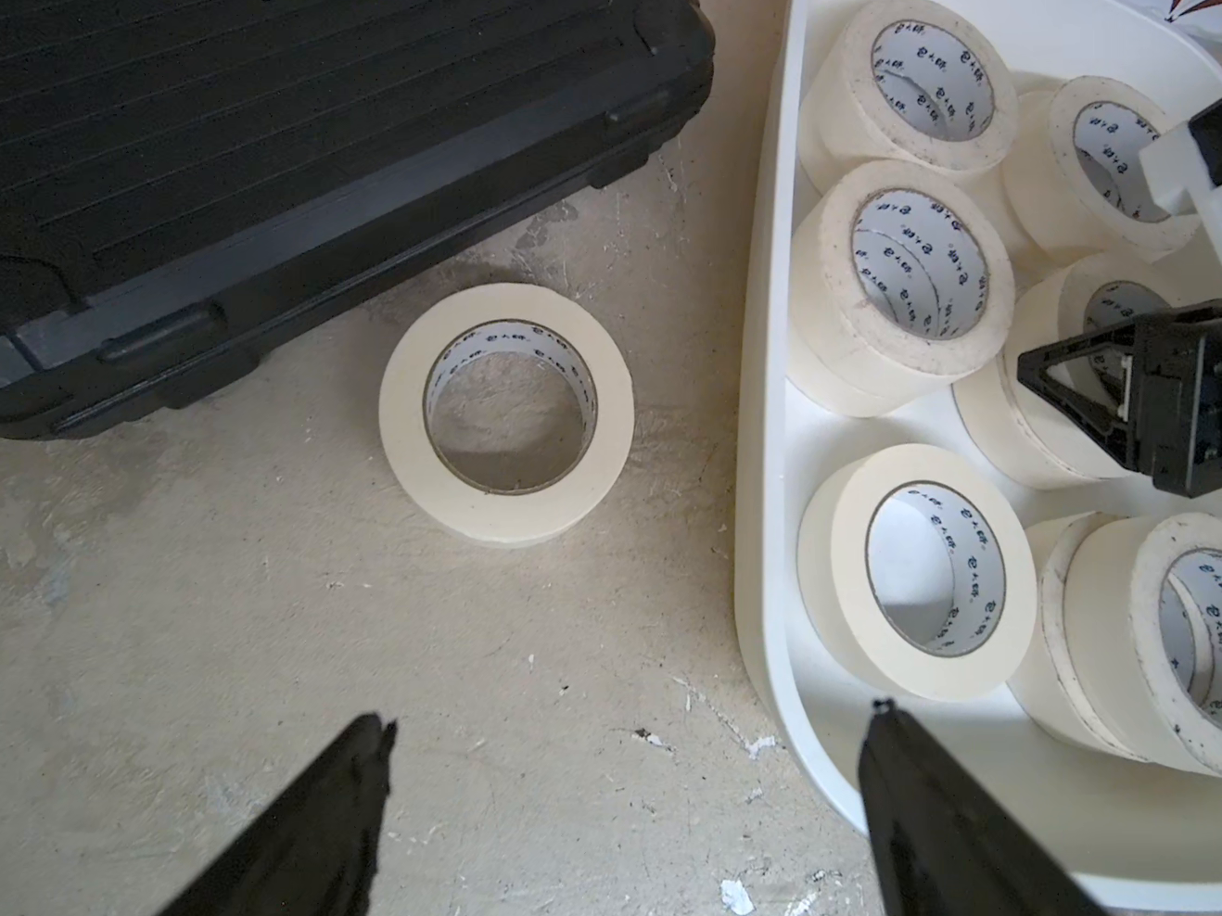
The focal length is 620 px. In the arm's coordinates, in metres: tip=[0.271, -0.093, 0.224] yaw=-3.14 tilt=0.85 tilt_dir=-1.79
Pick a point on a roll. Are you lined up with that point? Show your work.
Roll: pixel (502, 316)
Going straight down, the gripper lands at: (531, 678)
Offset right in the picture: about -0.026 m
Offset up in the picture: about 0.153 m
Picture right, in the arm's axes = (cos(yaw), sin(yaw)) = (cos(-3.14), sin(-3.14)) = (-1.000, -0.002)
Picture up, in the arm's axes = (-sin(yaw), cos(yaw)) = (0.002, -1.000)
Move = offset right * picture right + offset up * picture up = -0.026 * (-1.000, -0.002) + 0.153 * (0.002, -1.000) = (0.026, -0.153) m
Target = tip + move = (0.271, -0.093) + (0.026, -0.153) = (0.297, -0.246) m
Distance to move = sqrt(0.026^2 + (-0.153)^2) = 0.155 m
Lined up (within 0.02 m)? 0.155 >= 0.02, so no
